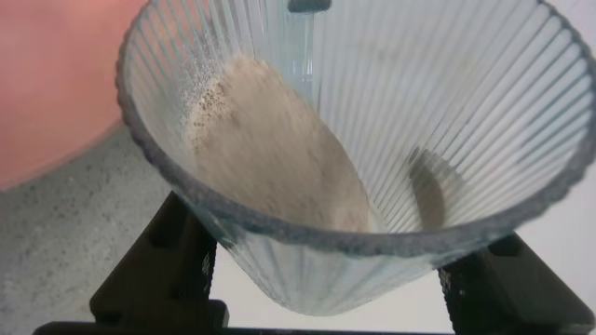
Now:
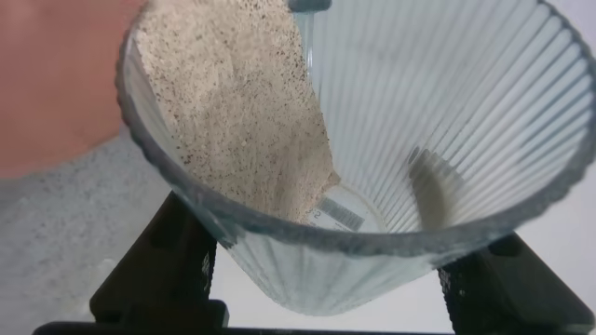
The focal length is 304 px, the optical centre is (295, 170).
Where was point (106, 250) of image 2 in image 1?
hidden
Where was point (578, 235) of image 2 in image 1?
out of view
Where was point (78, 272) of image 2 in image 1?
hidden
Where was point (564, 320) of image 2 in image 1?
on the gripper
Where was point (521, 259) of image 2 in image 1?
on the gripper
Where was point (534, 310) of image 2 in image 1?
on the gripper
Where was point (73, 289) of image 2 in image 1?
hidden
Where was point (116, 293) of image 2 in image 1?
on the gripper
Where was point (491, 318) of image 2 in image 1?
on the gripper
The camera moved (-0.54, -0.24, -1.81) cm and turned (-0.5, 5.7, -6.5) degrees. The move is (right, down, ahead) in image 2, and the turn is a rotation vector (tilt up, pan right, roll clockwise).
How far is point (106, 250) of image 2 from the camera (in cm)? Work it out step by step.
Match in image 1: hidden, so can't triangulate
Depth by eye ≈ 25.7 cm
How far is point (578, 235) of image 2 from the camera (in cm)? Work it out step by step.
Match in image 1: out of view, so can't triangulate
Depth by eye ≈ 35.6 cm
